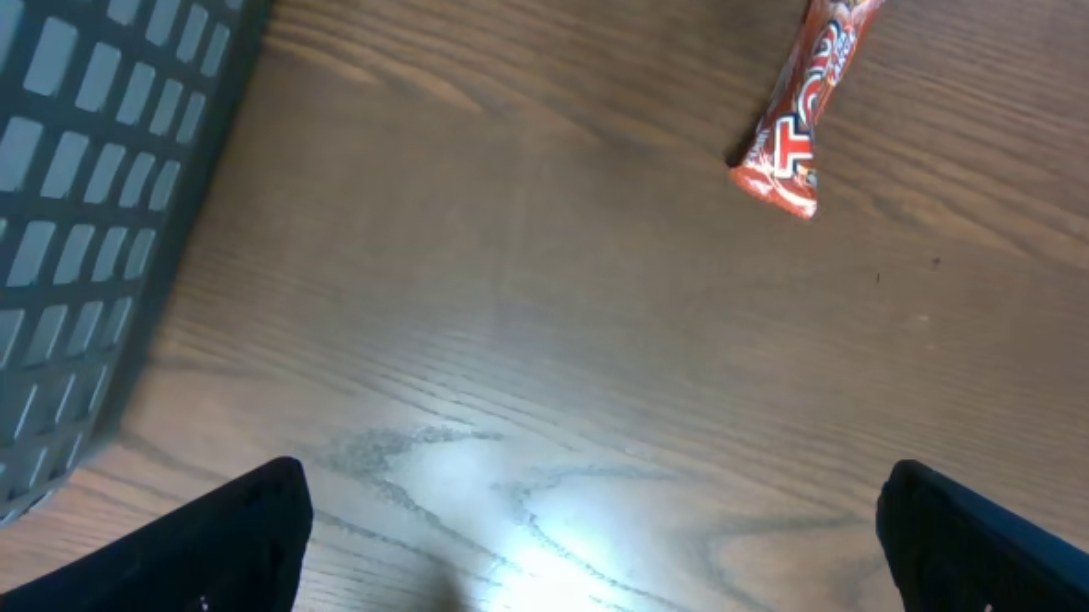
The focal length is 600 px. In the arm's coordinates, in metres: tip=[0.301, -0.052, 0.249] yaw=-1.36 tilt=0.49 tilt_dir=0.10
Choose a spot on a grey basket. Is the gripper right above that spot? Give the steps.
Grey basket: pixel (133, 24)
Where the gripper would land: (565, 350)
Error right in the picture ≈ -0.177 m
Error up in the picture ≈ 0.139 m
Picture right, in the arm's axes = (cos(yaw), sin(yaw)) = (cos(-1.36), sin(-1.36)) = (0.209, -0.978)
Picture up, in the arm's axes = (-sin(yaw), cos(yaw)) = (0.978, 0.209)
Move = error right * picture right + error up * picture up = -0.177 * (0.209, -0.978) + 0.139 * (0.978, 0.209) = (0.099, 0.202) m
Goal = tip + move = (0.301, -0.052) + (0.099, 0.202) = (0.400, 0.150) m
Distance to move = sqrt(0.099^2 + 0.202^2) = 0.225 m
Lined up (within 0.02 m)? 0.225 >= 0.02, so no
